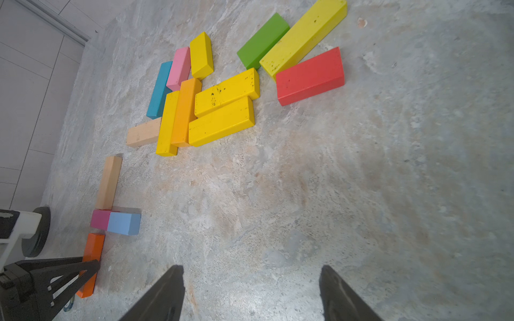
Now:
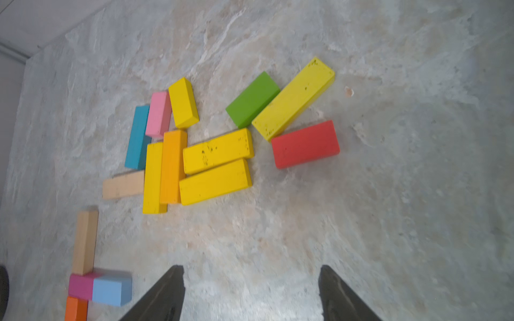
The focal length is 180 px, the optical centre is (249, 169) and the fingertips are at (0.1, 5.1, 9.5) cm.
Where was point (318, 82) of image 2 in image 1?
[328, 13]
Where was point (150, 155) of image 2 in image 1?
[168, 103]
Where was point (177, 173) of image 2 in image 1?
[188, 116]
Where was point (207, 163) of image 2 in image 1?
[215, 104]
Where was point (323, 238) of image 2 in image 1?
[320, 170]
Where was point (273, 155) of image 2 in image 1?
[277, 89]
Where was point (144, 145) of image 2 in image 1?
[163, 95]
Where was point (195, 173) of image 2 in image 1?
[204, 114]
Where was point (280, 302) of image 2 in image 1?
[270, 234]
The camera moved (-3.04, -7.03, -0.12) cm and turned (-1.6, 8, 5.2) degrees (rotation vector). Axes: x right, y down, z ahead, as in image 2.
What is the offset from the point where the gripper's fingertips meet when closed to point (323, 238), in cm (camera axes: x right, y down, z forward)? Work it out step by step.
In image 1: (320, 170)
Lens distortion: small
Corrected for the turn = (320, 170) rotated by (1.6, -8, -5.2) degrees = (292, 160)
Shift in y = 160 - 238 = -78 px
Pixels from centre = 160 - 169 = -9 px
Depth = (focal length × move down - pixels from centre × move ahead) / shift = (180 × (-7.03) - (-9) × (-0.12)) / (-78) = (-1265.4 - 1.08) / (-78) = -1266.48 / (-78) = 16.2 cm
Right of the camera ≈ 6.7 cm
Down from the camera ≈ 5.8 cm
From the fingertips = (right, down, depth) - fingertips = (6.7, 5.8, 16.2) - (0.1, 5.1, 9.5) = (6.6, 0.7, 6.7) cm
Between the fingers? no
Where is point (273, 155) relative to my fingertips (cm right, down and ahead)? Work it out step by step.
In image 1: (277, 89)
Lens distortion: small
Corrected for the turn = (277, 89) rotated by (1.6, -8, -5.2) degrees = (244, 83)
Shift in y = 83 - 155 = -72 px
Pixels from centre = 83 - 169 = -86 px
Depth = (focal length × move down - pixels from centre × move ahead) / shift = (180 × (-7.03) - (-86) × (-0.12)) / (-72) = (-1265.4 - 10.32) / (-72) = -1275.72 / (-72) = 17.7 cm
Right of the camera = (x - centre x) × depth / focal length = (273 - 249) × 17.7 / 180 = 2.4 cm
Down from the camera = (y - centre y) × depth / focal length = (155 - 169) × 17.7 / 180 = -1.4 cm
From the fingertips = (right, down, depth) - fingertips = (2.4, -1.4, 17.7) - (0.1, 5.1, 9.5) = (2.3, -6.5, 8.2) cm
Between the fingers? no
